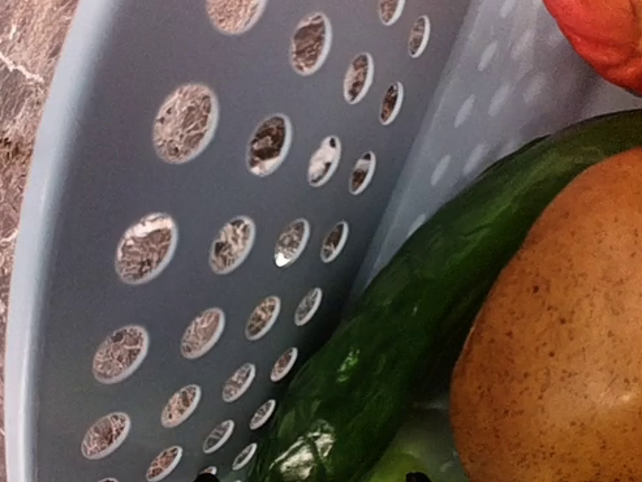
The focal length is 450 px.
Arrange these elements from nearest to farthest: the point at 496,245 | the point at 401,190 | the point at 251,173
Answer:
the point at 251,173
the point at 496,245
the point at 401,190

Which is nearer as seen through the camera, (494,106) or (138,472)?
(138,472)

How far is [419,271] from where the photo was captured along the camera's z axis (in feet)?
0.281

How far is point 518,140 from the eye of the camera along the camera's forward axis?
0.092 metres

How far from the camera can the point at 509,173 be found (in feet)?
0.265

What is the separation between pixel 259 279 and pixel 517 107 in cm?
6.8

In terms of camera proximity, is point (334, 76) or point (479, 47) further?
point (479, 47)

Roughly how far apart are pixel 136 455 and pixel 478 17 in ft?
0.373

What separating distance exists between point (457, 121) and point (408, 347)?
0.051 metres

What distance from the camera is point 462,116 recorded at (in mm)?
96

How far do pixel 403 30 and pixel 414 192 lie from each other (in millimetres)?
40

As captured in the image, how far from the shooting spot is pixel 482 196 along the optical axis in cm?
8.3

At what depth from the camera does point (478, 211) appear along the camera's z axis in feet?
0.265

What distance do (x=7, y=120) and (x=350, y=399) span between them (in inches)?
8.79

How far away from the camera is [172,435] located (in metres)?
0.069

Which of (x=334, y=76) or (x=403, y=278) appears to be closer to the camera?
(x=334, y=76)

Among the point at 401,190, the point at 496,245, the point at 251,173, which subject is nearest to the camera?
the point at 251,173

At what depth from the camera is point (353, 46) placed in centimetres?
6.3

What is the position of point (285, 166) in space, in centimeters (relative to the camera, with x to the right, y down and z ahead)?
(-0.5, -1.1, 6.4)

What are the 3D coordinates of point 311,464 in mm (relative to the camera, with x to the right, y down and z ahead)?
(-2, 47, 86)

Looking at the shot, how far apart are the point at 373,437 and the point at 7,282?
20.7cm

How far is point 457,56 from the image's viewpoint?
0.306ft

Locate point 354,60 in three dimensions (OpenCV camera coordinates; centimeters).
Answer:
(0.5, -2.8, 6.5)
